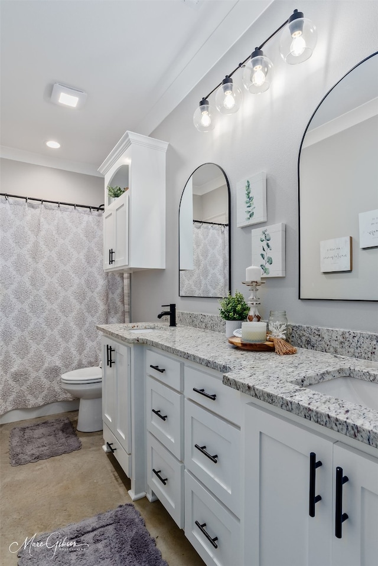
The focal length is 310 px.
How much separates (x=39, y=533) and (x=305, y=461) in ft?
4.85

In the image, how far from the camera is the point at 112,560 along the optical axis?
129 centimetres

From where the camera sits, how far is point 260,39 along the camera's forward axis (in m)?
1.62

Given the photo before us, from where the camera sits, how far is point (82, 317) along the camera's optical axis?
3146mm

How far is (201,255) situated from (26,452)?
1887mm

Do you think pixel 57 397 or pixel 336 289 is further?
pixel 57 397

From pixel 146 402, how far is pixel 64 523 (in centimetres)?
69

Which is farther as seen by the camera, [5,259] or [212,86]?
[5,259]

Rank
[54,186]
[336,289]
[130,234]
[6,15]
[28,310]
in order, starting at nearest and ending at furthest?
[336,289], [6,15], [130,234], [28,310], [54,186]

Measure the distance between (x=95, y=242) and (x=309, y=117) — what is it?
2.42 meters

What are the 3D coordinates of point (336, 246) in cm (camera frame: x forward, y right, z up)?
(123, 58, 14)

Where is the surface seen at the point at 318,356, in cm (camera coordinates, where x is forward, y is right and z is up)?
(117, 48, -27)

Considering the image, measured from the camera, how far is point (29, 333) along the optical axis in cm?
288

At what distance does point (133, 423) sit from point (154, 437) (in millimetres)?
174

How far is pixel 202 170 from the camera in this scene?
2.09 metres

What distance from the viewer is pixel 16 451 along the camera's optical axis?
7.48 feet

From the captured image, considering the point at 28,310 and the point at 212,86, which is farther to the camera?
the point at 28,310

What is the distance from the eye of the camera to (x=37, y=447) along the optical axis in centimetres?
235

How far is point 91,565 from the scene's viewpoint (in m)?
1.28

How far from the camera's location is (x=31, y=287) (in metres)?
2.91

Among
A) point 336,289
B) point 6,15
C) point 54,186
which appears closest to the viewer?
point 336,289

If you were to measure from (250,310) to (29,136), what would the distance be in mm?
2836

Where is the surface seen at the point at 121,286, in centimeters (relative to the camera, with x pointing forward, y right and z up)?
(337, -72, -4)
